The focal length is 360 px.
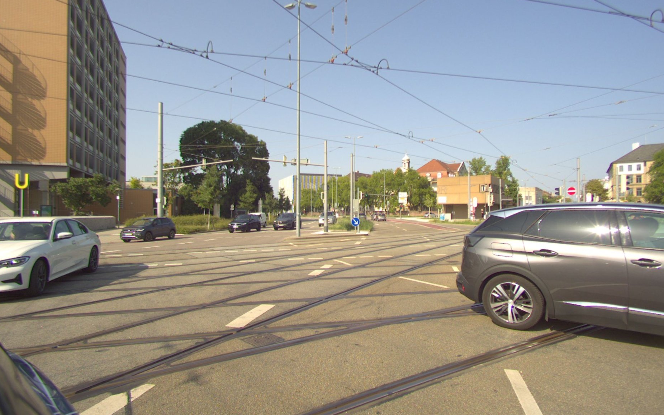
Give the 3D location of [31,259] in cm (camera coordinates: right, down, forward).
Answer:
(-560, 93, 654)

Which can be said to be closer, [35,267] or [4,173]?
[35,267]

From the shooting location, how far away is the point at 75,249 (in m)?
8.21

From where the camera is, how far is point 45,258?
7007mm

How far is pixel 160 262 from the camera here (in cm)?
1028

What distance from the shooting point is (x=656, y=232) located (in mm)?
3781

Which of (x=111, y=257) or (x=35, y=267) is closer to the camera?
(x=35, y=267)

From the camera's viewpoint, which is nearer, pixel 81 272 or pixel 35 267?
pixel 35 267

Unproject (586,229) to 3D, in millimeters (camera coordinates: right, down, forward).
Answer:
(2941, 242, 4212)

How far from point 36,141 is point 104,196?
9944 millimetres

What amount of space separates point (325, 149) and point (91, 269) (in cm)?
2158

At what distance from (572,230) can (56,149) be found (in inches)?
2160

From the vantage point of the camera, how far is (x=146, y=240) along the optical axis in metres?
23.3

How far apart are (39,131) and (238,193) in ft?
105

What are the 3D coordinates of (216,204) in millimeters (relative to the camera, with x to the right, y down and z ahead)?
(-12143, -336, 37222)

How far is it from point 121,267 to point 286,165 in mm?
20960

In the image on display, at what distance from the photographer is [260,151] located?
6958 cm

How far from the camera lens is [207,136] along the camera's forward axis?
67.7 meters

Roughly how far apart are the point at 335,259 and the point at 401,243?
7308 mm

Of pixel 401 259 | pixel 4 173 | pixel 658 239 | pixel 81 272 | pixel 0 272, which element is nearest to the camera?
pixel 658 239

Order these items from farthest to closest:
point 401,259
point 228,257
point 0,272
point 228,257, point 401,259, point 0,272

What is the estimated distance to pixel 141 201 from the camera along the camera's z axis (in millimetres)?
51476

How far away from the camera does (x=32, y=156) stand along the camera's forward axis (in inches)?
1692
